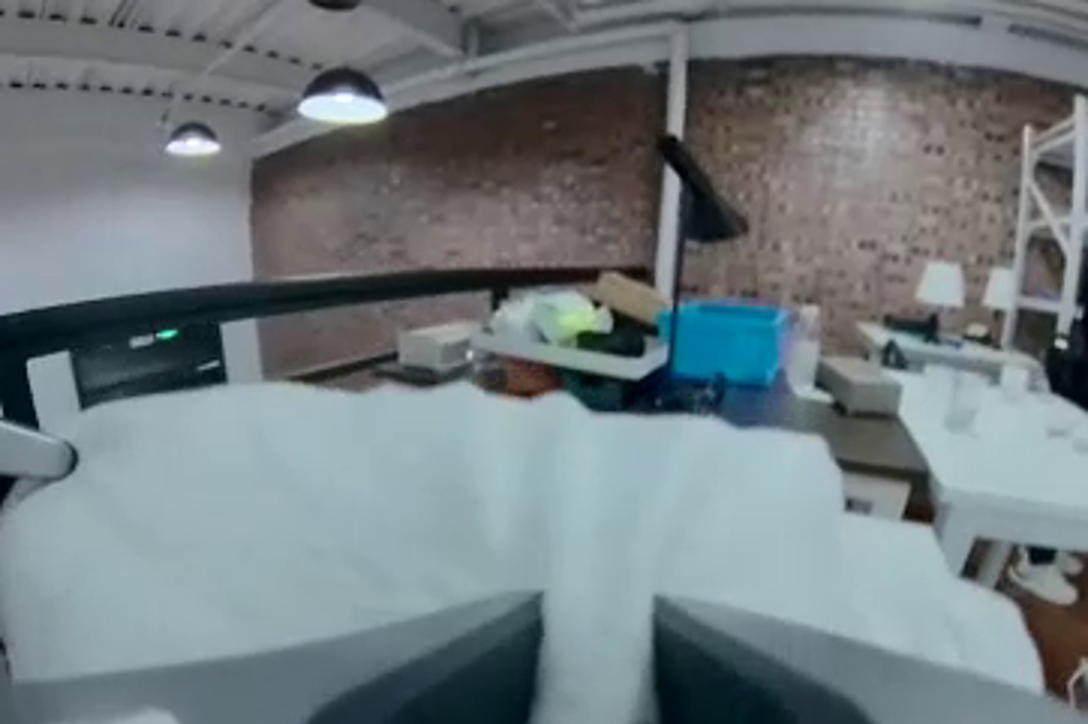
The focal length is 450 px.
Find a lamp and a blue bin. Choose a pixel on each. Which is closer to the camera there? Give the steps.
Lamp: pixel (341, 94), depth ≈ 208.6 cm
Blue bin: pixel (728, 340), depth ≈ 103.5 cm
Comparison: 103.5 < 208.6
Answer: blue bin
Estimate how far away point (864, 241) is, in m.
2.389
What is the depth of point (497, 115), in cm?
326.5
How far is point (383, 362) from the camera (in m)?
1.181
